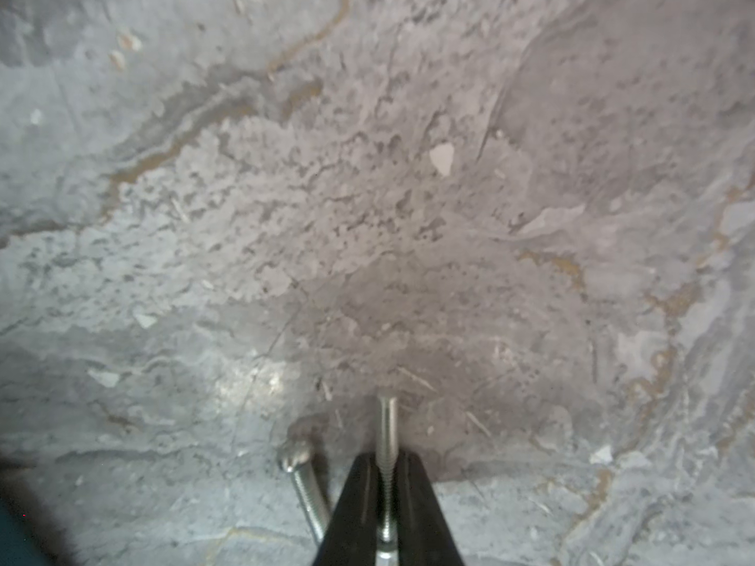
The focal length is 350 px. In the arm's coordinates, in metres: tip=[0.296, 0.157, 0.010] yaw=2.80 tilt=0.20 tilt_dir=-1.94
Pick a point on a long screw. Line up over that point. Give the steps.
Long screw: pixel (387, 442)
Spot straight below the gripper: (392, 465)
Offset right in the picture ≈ -0.001 m
Offset up in the picture ≈ 0.009 m
Picture right, in the arm's axes = (cos(yaw), sin(yaw)) = (cos(2.80), sin(2.80)) = (-0.942, 0.335)
Picture up, in the arm's axes = (-sin(yaw), cos(yaw)) = (-0.335, -0.942)
Move = offset right * picture right + offset up * picture up = -0.001 * (-0.942, 0.335) + 0.009 * (-0.335, -0.942) = (-0.002, -0.009) m
Goal = tip + move = (0.296, 0.157) + (-0.002, -0.009) = (0.294, 0.148) m
Length of the move = sqrt((-0.002)^2 + (-0.009)^2) = 0.009 m
Lined up before moving (within 0.02 m)? 0.009 < 0.02, so yes
